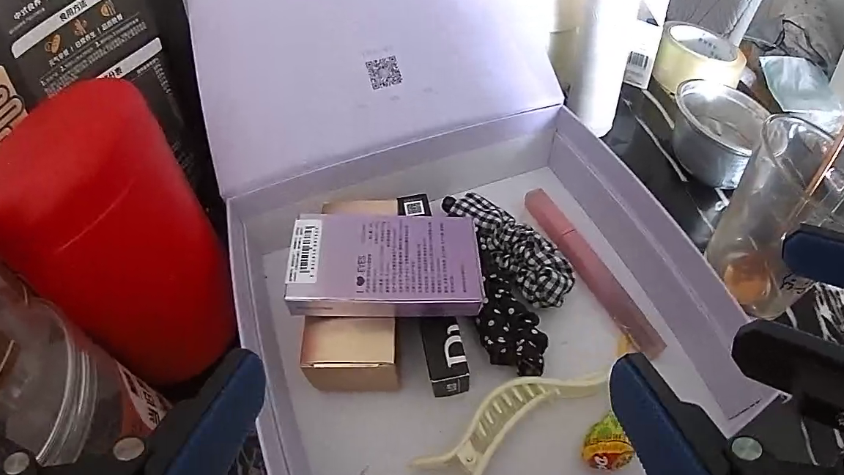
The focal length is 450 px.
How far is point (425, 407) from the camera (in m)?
0.21
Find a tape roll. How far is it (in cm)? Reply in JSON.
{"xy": [689, 53], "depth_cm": 36.1}
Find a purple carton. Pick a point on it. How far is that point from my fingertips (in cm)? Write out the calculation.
Where the fingertips would meet: pixel (431, 343), depth ~ 13.1 cm
Purple carton: pixel (352, 264), depth ~ 20.4 cm
Forward = object depth - fingertip depth = 20.4 - 13.1 = 7.3 cm
Right of the fingertips ~ -3.7 cm
Down from the fingertips ~ -1.7 cm
Distance = sqrt(forward**2 + right**2 + down**2) = sqrt(7.3**2 + (-3.7)**2 + (-1.7)**2) = 8.4 cm
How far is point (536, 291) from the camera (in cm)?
23.3
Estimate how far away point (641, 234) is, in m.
0.24
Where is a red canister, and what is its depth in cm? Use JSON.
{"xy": [87, 201], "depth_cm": 13.4}
